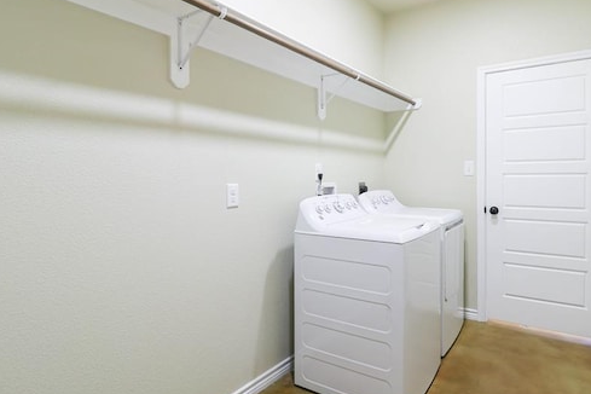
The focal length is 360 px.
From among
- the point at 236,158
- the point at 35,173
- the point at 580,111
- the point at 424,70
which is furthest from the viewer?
the point at 424,70

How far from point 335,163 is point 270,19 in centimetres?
104

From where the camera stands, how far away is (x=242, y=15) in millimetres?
1405

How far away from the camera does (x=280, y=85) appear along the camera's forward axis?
82.7 inches

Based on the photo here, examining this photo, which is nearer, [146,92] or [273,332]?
[146,92]

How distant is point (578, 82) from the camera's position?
2.32m

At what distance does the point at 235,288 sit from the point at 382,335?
761 millimetres

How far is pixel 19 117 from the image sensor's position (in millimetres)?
1185

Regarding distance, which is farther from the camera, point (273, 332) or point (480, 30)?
point (480, 30)

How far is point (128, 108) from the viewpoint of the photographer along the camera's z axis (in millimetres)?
1443

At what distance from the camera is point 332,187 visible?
2457mm

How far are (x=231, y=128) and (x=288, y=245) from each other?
0.78 m

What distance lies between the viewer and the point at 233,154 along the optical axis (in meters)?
1.84

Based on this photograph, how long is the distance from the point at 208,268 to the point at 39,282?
655mm

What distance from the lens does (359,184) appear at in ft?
9.05

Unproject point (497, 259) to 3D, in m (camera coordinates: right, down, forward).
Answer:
(1.58, 0.48, 2.70)

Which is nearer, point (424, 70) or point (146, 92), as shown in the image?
point (146, 92)

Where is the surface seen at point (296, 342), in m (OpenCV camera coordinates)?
(0.01, 0.81, 2.04)

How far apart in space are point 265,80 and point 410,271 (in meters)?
1.27

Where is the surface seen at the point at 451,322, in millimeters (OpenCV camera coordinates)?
(1058, 842, 2377)

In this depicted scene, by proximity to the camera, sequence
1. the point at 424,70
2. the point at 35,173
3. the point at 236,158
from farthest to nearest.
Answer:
the point at 424,70, the point at 236,158, the point at 35,173

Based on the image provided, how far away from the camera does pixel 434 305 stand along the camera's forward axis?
200 cm

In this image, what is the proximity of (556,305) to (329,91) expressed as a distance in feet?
7.38
